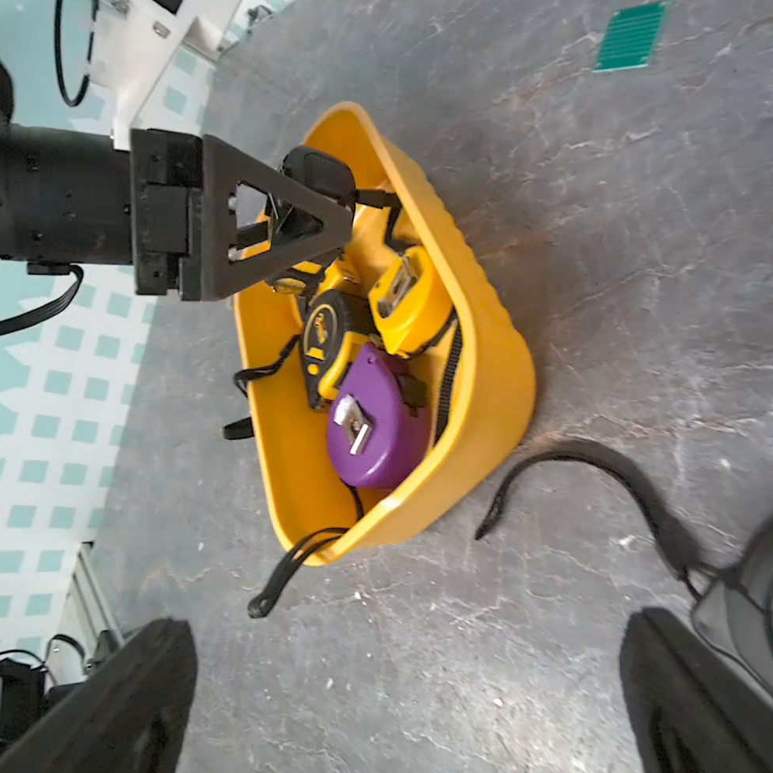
**Could you estimate how far the green board located at (634,27) is from the fingertips of the gripper?**
286 millimetres

